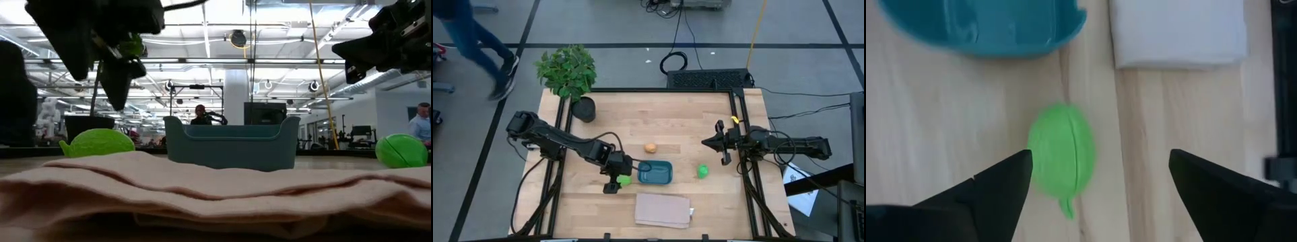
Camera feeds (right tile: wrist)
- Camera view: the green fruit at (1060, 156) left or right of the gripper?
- left
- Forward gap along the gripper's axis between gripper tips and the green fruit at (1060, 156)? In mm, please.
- 29 millimeters
